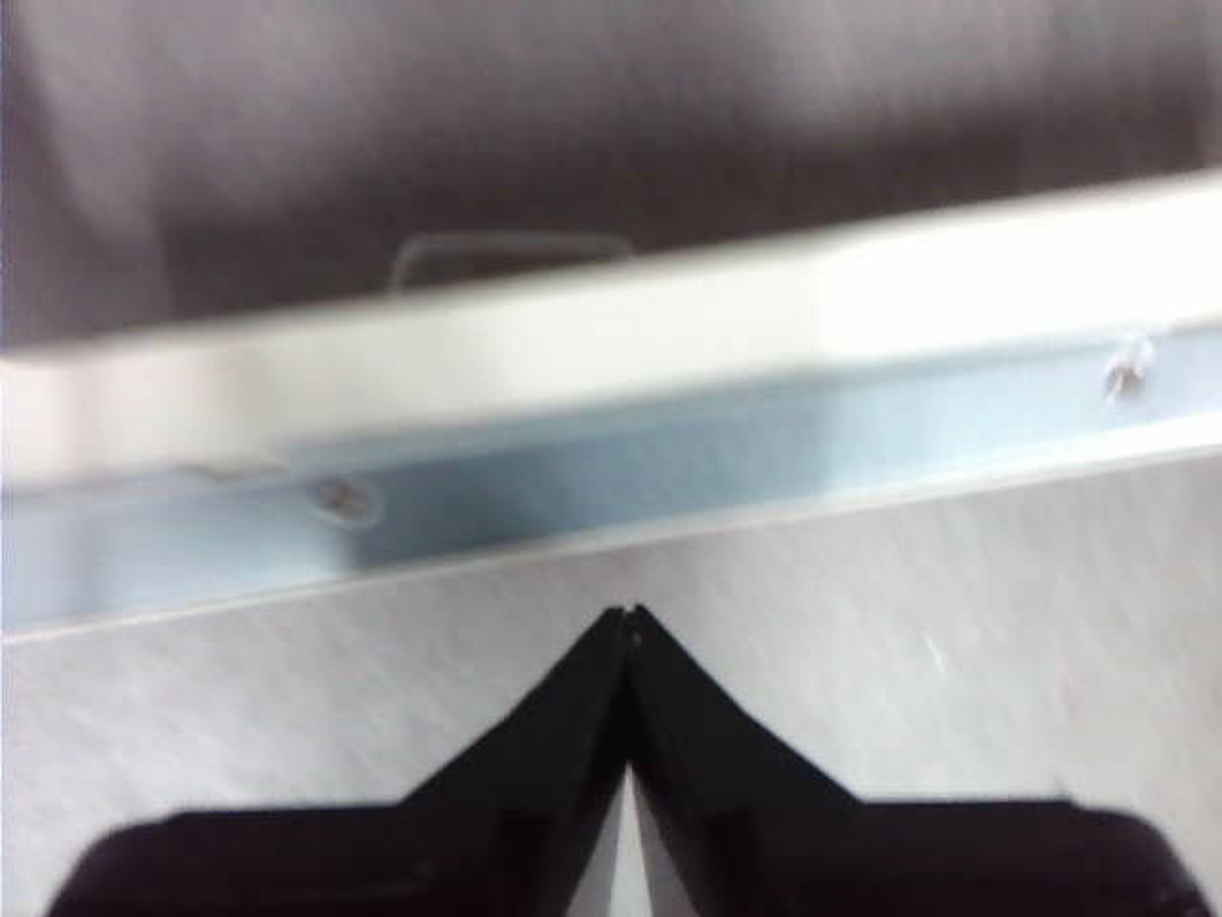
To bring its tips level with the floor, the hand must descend 2.8 inches.
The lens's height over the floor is 7.2 inches.
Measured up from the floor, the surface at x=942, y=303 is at 1.8 inches.
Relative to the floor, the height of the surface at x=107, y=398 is 1.9 inches.
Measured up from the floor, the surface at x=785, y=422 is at 1.8 inches.
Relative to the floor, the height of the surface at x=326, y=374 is 1.9 inches.
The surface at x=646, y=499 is 1.7 inches above the floor.
